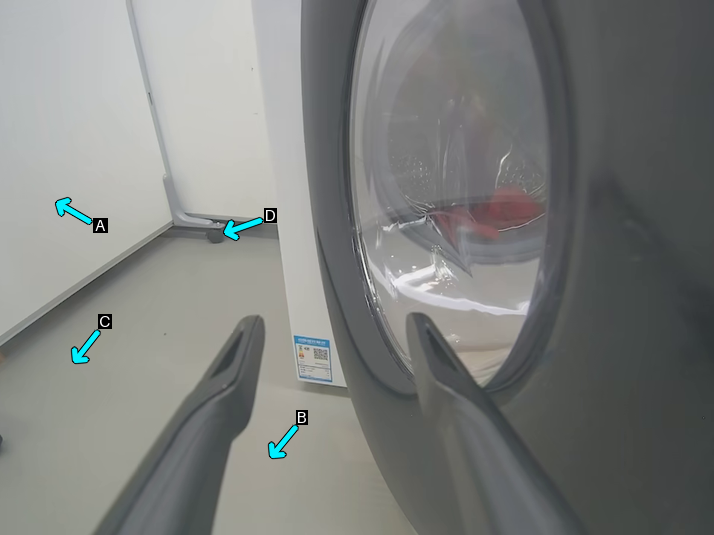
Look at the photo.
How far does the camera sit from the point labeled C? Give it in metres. 0.688m
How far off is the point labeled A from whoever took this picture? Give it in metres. 0.760m
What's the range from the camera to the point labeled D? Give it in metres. 1.150m
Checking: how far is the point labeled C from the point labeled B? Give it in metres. 0.481m
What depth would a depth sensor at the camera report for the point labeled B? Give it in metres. 0.530m
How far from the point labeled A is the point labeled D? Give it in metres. 0.467m
